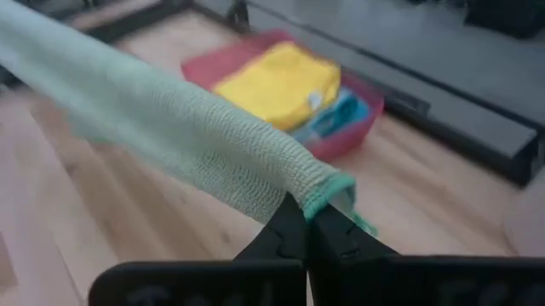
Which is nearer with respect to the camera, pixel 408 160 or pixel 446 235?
pixel 446 235

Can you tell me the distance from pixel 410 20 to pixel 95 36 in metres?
2.447

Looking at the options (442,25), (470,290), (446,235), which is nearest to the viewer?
(470,290)

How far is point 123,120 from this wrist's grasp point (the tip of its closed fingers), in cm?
11.4

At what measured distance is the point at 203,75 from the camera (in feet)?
1.459

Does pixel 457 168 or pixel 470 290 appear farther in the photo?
pixel 457 168

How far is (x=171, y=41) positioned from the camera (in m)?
0.575

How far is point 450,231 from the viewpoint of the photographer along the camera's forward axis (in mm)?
311

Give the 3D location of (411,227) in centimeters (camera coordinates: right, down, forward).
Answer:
(15.8, 8.3, 31.5)

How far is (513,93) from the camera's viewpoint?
5.562ft

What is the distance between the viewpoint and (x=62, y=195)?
0.351 meters

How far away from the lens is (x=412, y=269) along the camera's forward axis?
0.118 ft

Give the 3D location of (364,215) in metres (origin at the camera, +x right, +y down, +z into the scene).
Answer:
(0.107, 0.072, 0.326)

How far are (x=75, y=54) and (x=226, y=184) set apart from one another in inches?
5.08

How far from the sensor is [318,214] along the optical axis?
84 mm

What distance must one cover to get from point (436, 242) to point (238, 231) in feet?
0.725

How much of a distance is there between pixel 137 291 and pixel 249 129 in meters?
0.083

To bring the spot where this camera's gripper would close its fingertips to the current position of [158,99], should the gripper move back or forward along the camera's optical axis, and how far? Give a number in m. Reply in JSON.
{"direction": "forward", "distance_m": 0.028}

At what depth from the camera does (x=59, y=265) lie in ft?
0.976

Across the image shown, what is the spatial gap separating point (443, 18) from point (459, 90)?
3.236 ft

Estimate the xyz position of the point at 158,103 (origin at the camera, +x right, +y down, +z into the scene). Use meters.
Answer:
(-0.057, -0.026, 0.137)

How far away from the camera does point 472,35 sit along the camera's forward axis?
6.956 ft

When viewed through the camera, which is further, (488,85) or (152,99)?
(488,85)

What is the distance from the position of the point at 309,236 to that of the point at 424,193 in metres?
0.314

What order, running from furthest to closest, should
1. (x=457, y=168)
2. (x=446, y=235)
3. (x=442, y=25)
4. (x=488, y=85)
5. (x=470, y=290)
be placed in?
1. (x=442, y=25)
2. (x=488, y=85)
3. (x=457, y=168)
4. (x=446, y=235)
5. (x=470, y=290)

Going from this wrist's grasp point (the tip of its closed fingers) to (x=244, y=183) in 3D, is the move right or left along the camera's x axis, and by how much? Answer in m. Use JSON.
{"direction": "left", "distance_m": 0.023}

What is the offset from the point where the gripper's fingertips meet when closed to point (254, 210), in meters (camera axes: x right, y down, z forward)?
(-0.019, 0.006, 0.011)
